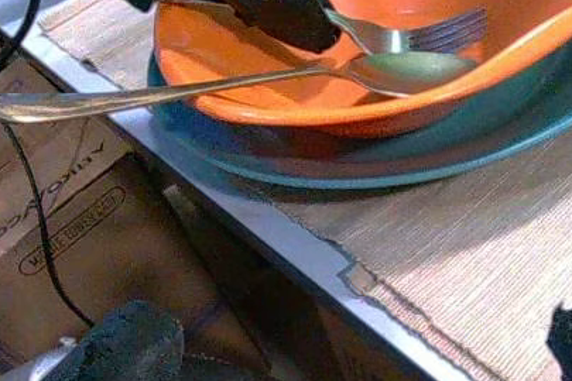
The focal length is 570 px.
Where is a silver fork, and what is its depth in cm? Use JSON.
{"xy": [462, 30], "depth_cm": 25.7}
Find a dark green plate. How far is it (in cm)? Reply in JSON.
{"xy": [569, 83], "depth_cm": 21.9}
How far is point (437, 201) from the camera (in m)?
0.226
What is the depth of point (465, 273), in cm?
20.6
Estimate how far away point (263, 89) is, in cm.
25.3
